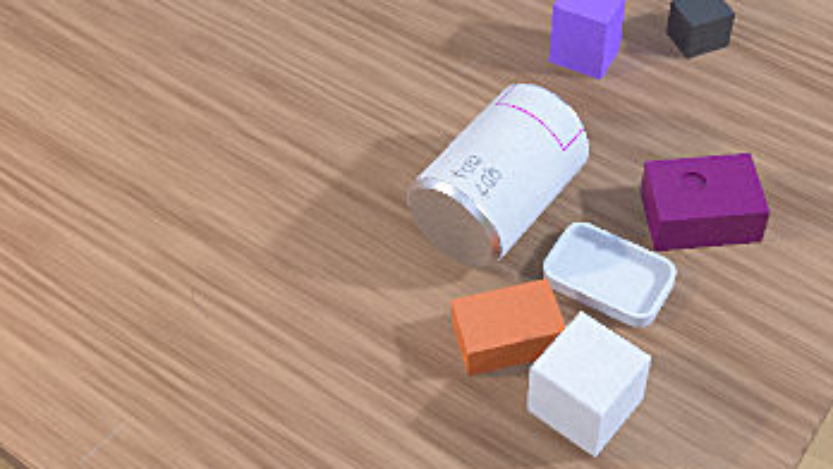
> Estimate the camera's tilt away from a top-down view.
37 degrees
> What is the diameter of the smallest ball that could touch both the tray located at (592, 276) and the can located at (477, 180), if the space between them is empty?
1.9 centimeters
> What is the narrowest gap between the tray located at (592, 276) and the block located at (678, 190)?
0.9 centimeters
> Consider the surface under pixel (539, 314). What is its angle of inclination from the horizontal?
0 degrees
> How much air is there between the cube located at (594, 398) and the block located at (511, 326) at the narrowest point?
0.6 centimeters
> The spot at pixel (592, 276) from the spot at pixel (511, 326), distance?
7.9 centimeters
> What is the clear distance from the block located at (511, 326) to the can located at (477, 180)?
2.1 centimeters
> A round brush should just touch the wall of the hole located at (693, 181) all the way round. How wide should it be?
1.7 centimeters
